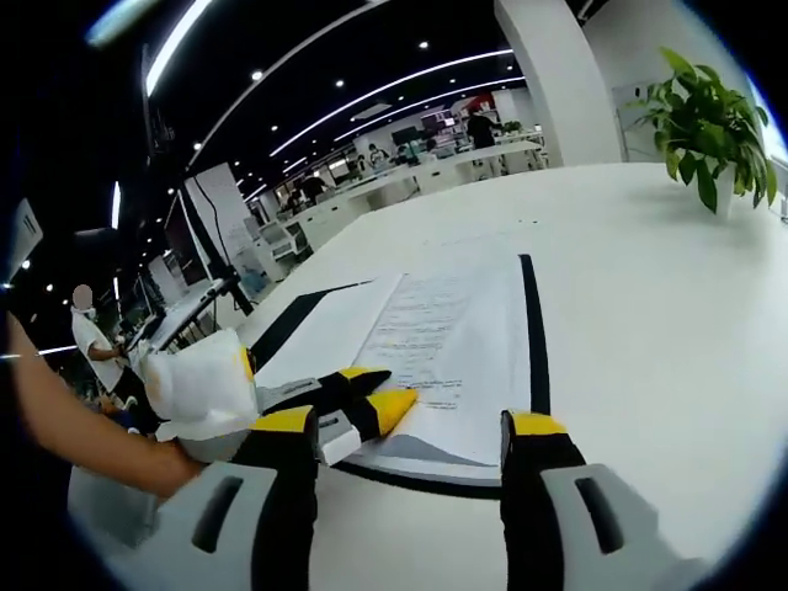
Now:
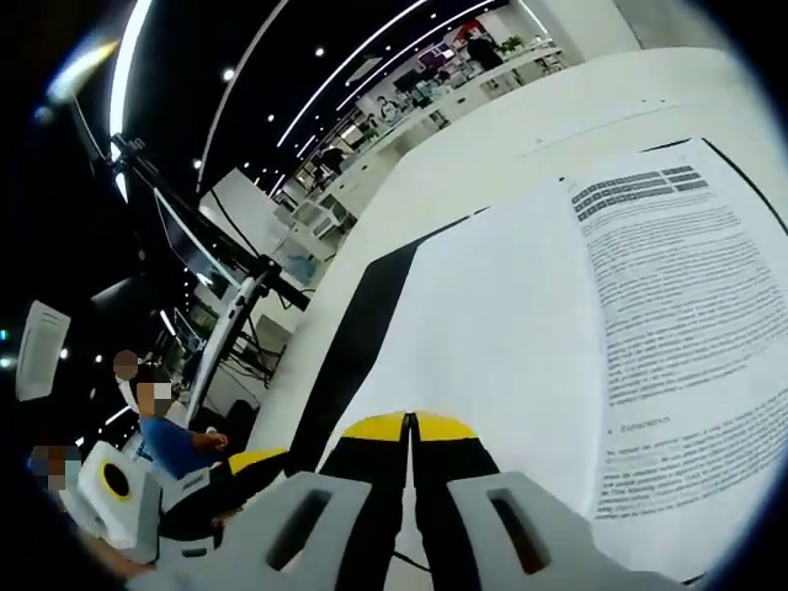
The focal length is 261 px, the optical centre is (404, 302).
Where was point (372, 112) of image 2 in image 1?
[363, 154]
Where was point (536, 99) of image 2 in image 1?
[464, 201]
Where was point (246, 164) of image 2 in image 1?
[237, 163]
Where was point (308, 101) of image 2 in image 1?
[312, 124]
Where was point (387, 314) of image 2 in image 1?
[294, 328]
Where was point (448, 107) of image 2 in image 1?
[423, 177]
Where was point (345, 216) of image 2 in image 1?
[304, 246]
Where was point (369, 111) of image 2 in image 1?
[362, 152]
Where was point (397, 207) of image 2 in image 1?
[330, 262]
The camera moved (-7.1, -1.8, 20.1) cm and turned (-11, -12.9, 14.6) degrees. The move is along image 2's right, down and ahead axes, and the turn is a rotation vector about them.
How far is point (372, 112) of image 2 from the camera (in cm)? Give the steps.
Match in image 1: (363, 154)
Lens distortion: too large to triangulate
Depth ≈ 471.1 cm
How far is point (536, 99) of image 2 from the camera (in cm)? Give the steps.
Match in image 1: (464, 201)
Lens distortion: too large to triangulate
Depth ≈ 40.3 cm
